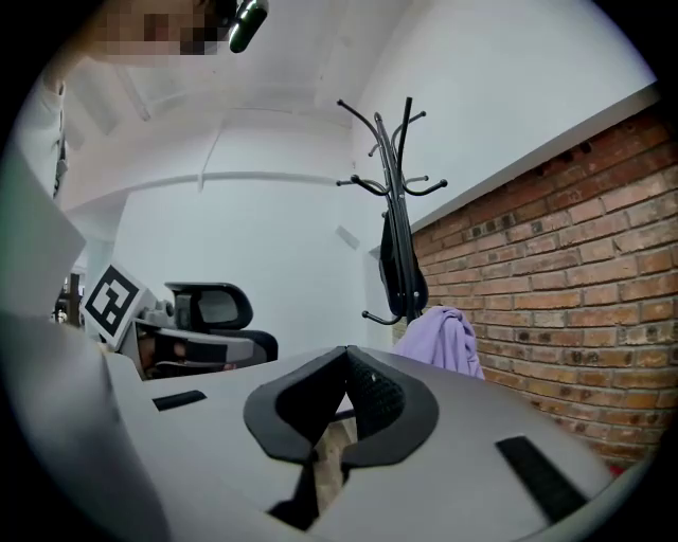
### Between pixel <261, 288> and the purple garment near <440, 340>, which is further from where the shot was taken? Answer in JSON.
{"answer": "pixel <261, 288>"}

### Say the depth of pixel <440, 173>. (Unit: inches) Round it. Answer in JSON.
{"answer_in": 21}

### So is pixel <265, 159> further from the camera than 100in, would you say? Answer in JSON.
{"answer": false}

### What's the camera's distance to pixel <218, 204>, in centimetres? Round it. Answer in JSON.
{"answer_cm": 105}

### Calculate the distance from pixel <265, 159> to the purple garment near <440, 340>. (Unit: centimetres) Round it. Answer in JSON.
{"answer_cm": 168}

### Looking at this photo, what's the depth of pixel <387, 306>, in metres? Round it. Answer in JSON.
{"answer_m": 1.16}

